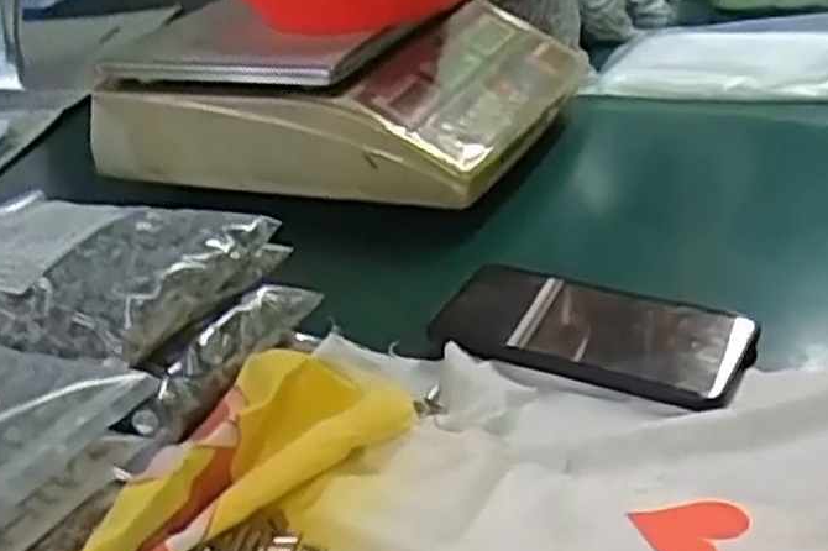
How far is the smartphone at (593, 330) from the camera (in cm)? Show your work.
Edges: (445, 303), (749, 367)
True size across the view ~ 16.6 cm
Size in pixels = sqrt((749 - 445)**2 + (367 - 303)**2) = 311 px
Focal length ~ 980 px
Depth = focal length * true size / size in pixels = 980 * 16.6 / 311 = 52.3 cm
